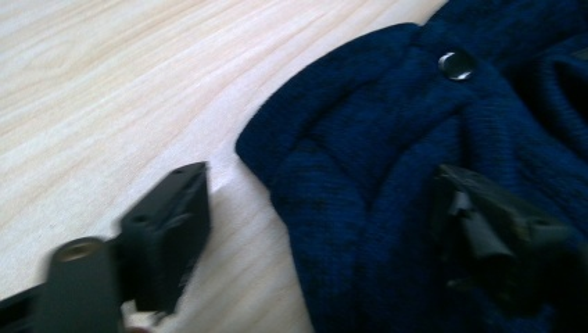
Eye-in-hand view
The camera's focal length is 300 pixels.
Prompt: Going by depth from the camera, is the sweater @ [387, 125] the nearer one relative to point [165, 260]?
Response: no

Prompt: If I'm looking through this camera, how far away is the dark button? Use a full sentence.
Response: The range from the camera to the dark button is 3.9 inches.

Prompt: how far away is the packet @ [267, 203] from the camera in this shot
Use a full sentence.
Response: This photo doesn't show any packet.

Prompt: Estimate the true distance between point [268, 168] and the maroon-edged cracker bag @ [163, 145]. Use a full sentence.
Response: I can't spot any maroon-edged cracker bag.

Prompt: is point [434, 103] more distant from the lens than point [560, 27]
Response: no

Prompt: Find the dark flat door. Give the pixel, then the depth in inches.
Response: This photo doesn't show any dark flat door.

